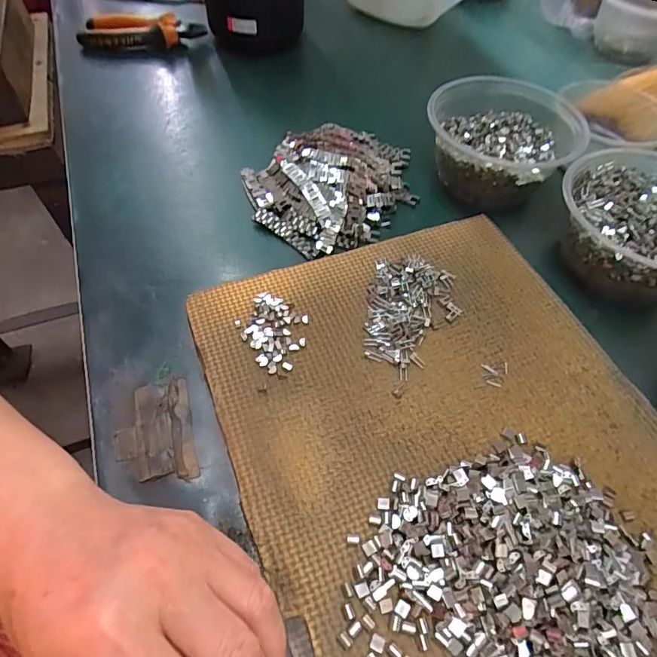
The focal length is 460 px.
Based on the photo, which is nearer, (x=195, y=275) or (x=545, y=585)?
(x=545, y=585)

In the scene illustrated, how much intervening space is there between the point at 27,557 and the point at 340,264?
10.35 inches

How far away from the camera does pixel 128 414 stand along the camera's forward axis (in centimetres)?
29.2

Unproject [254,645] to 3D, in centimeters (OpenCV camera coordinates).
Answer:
(-2.8, 12.0, 17.5)

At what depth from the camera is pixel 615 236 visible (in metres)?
0.329

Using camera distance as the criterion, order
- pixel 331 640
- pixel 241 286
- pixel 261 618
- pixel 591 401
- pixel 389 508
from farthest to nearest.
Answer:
1. pixel 241 286
2. pixel 591 401
3. pixel 389 508
4. pixel 331 640
5. pixel 261 618

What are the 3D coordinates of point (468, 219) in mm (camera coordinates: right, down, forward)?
(120, -94, 396)

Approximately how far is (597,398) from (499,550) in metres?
0.135

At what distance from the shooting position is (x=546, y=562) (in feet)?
0.754

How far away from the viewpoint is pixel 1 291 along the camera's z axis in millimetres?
1362

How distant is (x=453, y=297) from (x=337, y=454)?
150 mm

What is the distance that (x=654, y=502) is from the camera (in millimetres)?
271

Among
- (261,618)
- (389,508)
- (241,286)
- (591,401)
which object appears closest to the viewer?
(261,618)

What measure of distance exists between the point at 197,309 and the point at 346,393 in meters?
0.126

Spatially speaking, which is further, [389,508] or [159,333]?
[159,333]

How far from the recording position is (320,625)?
22.5 centimetres

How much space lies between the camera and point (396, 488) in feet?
0.859

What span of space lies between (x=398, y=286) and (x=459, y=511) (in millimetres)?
163

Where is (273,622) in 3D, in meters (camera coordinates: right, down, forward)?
(-0.023, 0.123, 0.193)

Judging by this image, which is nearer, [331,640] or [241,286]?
[331,640]

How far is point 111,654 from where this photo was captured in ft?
0.522

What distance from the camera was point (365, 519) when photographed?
0.831 feet
